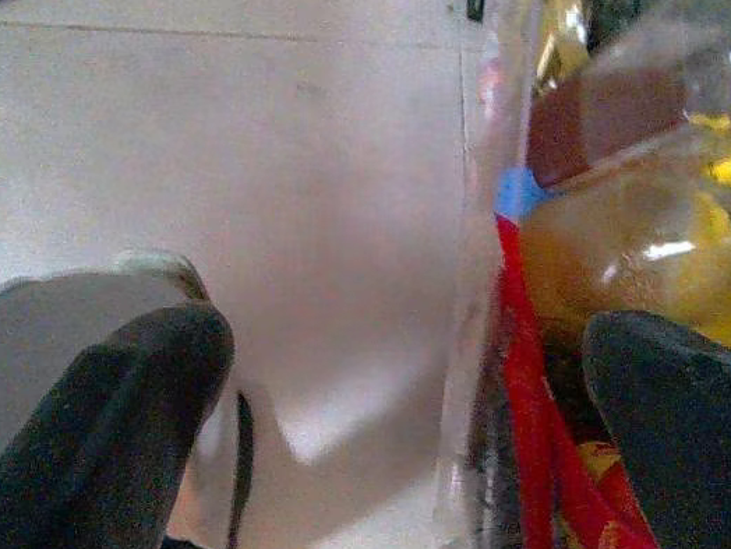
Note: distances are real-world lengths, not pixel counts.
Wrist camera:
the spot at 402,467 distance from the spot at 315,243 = 10 in.
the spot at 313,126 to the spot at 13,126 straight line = 11 in.
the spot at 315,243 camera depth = 22 in.
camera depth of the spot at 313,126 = 22 in.
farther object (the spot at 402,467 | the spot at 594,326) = The spot at 402,467.
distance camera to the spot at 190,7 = 21 in.
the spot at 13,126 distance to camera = 20 in.
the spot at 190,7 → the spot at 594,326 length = 22 in.
